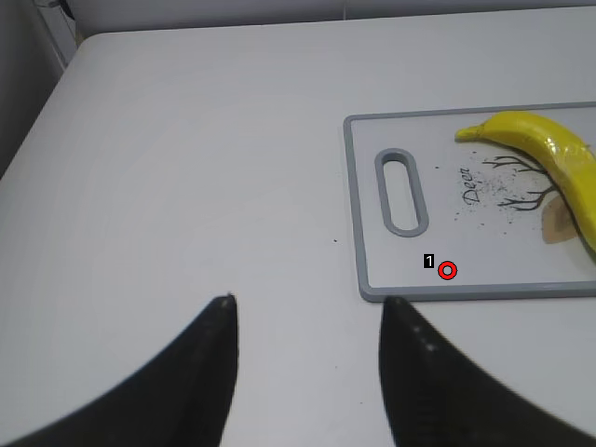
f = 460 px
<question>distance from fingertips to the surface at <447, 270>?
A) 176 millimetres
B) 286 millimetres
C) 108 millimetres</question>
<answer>B</answer>
